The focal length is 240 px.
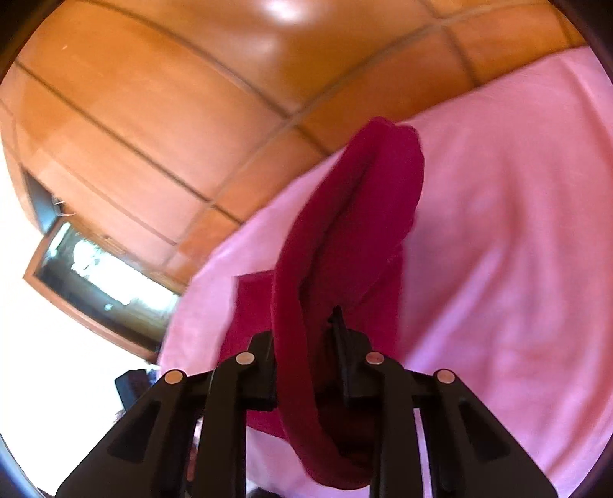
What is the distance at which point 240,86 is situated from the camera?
38.9 cm

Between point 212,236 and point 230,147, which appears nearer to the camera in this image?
point 230,147

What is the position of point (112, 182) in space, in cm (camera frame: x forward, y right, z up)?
(66.8, -75.9, 27.3)

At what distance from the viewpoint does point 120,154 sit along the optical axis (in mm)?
553

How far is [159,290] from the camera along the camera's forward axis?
2571mm

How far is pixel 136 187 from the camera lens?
26.65 inches

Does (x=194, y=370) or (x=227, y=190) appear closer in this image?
(x=194, y=370)

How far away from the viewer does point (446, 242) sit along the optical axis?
7.53 inches

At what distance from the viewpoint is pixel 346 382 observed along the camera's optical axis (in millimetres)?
73

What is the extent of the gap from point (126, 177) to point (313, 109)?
0.71 m

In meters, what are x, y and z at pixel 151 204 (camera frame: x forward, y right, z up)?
(0.740, -0.581, 0.181)

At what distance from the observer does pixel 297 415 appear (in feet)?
0.25

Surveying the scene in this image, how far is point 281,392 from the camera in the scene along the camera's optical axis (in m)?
0.08

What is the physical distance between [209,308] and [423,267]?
53.0 cm

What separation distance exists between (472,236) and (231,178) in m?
0.59

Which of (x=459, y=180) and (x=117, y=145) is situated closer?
(x=459, y=180)

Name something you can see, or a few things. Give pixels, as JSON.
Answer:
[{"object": "red garment", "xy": [367, 214]}, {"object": "pink sheet", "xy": [517, 229]}, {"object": "wood-framed glass door", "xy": [95, 276]}]

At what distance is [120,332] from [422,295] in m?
3.18
